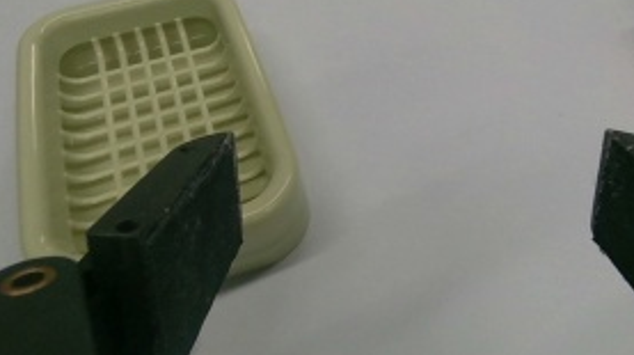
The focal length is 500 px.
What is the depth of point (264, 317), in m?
0.167
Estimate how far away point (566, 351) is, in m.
0.162
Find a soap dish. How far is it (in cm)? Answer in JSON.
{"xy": [156, 120], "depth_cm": 19.1}
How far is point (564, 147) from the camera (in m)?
0.210
